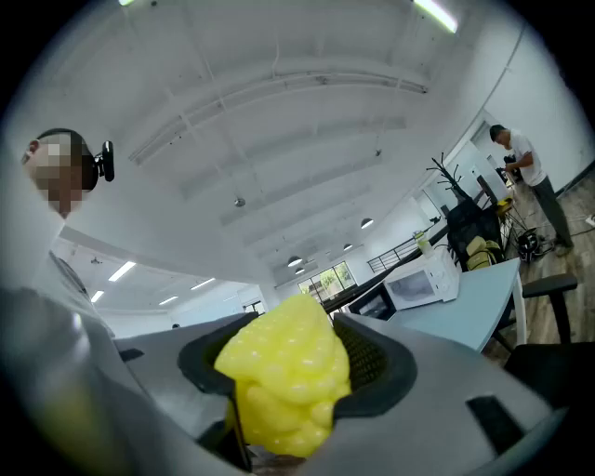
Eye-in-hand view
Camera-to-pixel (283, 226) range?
462 centimeters.
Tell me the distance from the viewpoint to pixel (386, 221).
548 centimeters, roughly.
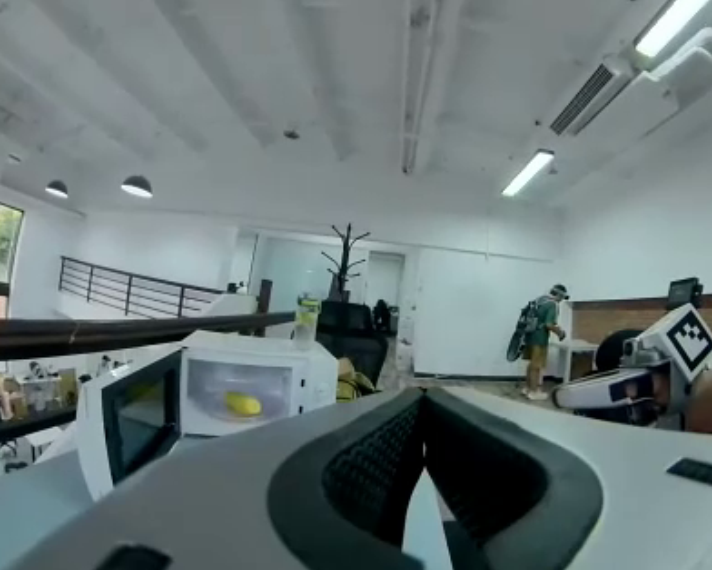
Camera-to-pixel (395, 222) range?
437 centimeters.
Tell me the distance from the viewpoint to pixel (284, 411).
82 centimeters, roughly.
